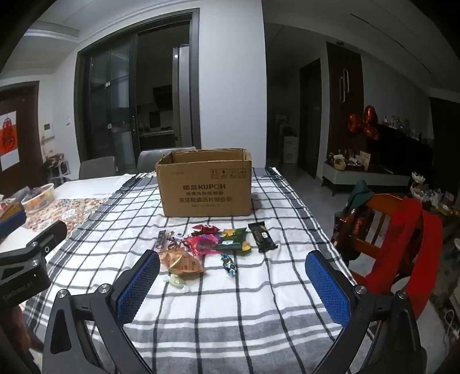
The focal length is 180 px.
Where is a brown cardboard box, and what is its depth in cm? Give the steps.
Pixel: (201, 182)
Edge pixels: (159, 185), (250, 181)
Size in the image = sqrt((250 - 159)**2 + (185 - 181)**2) = 91 px
Real size ~ 22.8 cm
Distance from the camera = focal length * real size / size in the image = 180 * 22.8 / 91 = 45.1 cm
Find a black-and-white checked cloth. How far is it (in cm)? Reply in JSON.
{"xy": [264, 320], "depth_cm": 20.8}
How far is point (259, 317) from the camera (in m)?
0.212
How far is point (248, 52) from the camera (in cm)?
117.1
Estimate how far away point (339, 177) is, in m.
2.069
